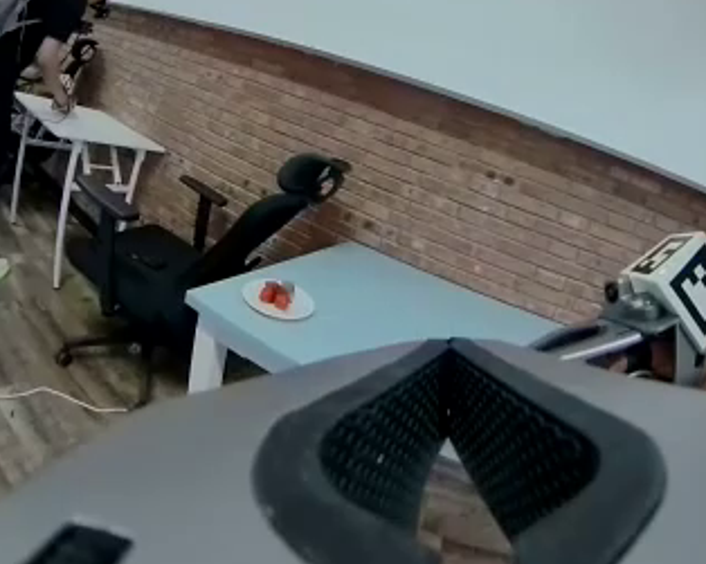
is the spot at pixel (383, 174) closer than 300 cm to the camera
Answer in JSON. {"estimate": true}
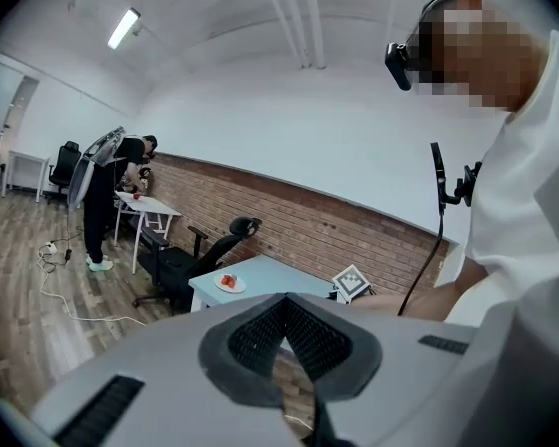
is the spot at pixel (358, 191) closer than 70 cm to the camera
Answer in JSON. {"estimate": false}
